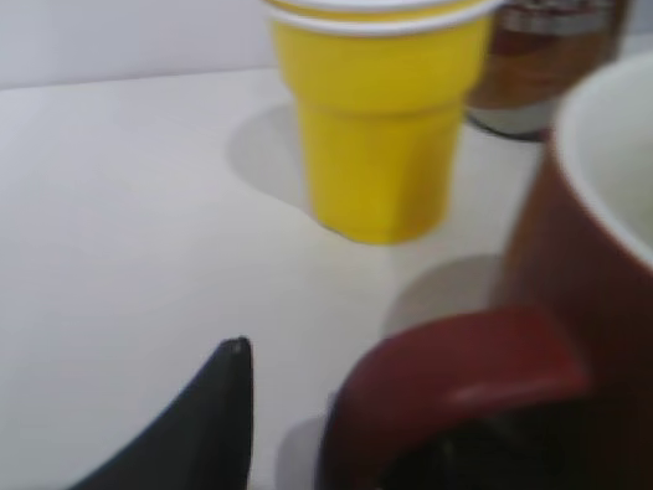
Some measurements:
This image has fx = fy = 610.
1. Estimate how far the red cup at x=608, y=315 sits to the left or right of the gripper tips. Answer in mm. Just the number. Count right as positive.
+38
